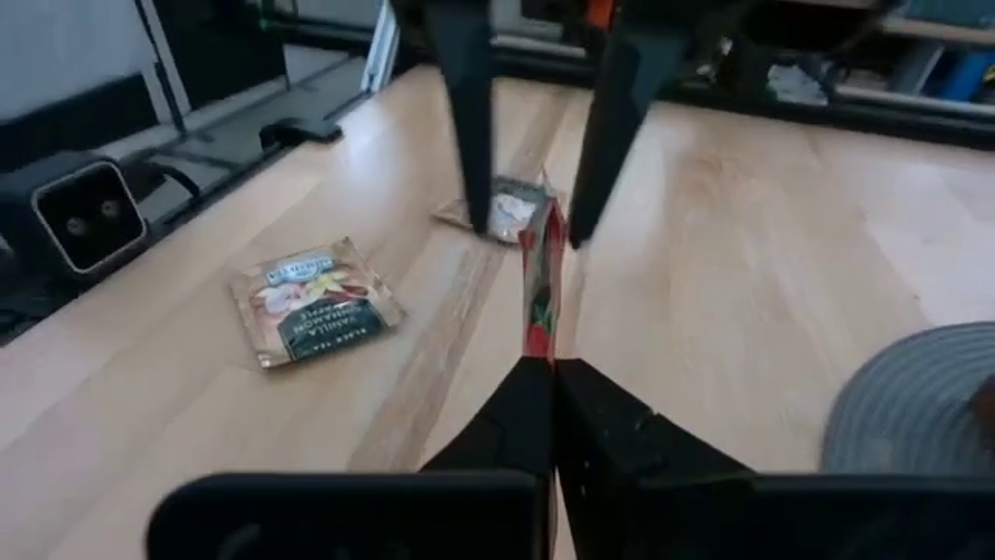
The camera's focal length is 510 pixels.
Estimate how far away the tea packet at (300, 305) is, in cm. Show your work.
Physical span ~ 6.5 cm
Opposite edges: (244, 323), (381, 281)
Span in pixels = sqrt((381 - 244)**2 + (323 - 281)**2) = 143 px
Depth = focal length * physical span / span in pixels = 510 * 6.5 / 143 = 23.2 cm
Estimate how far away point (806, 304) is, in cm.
27.5
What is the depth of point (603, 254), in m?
0.298
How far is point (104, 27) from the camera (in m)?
1.864
